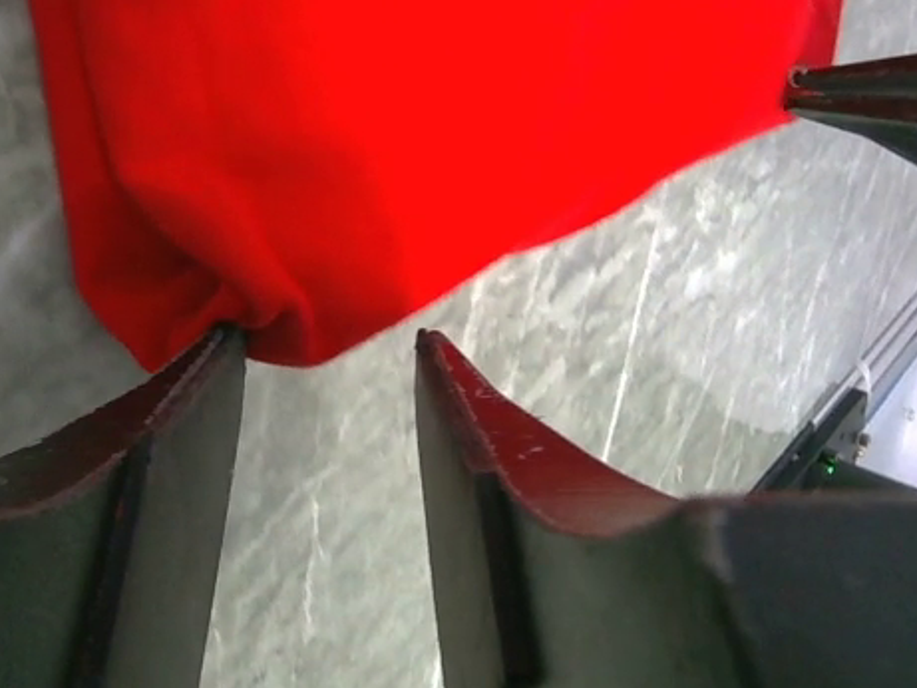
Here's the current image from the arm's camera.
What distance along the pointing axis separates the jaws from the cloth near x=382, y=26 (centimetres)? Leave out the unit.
6.7
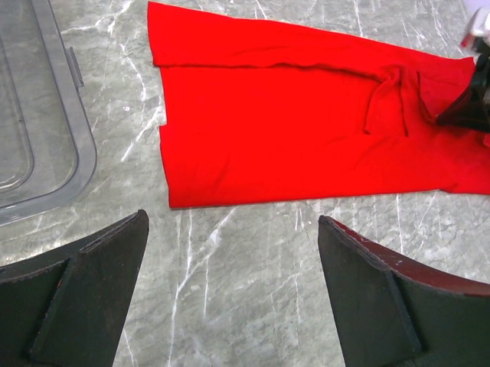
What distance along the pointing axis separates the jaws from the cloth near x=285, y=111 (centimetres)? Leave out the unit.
25.8
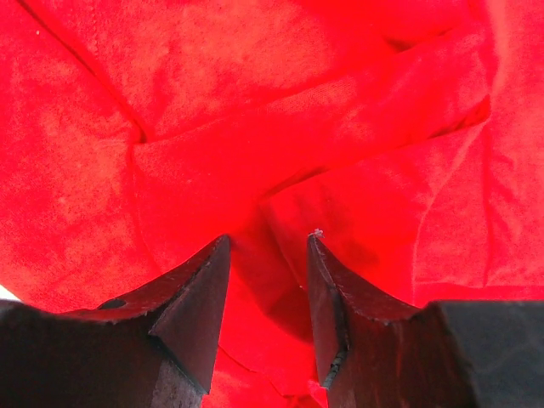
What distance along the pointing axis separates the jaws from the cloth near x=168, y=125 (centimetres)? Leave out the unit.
2.4
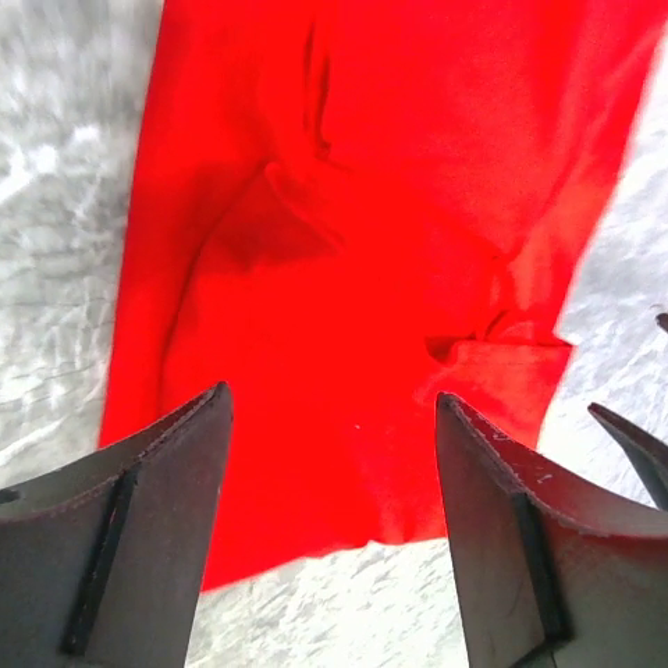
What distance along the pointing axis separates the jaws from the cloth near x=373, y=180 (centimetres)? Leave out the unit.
12.3
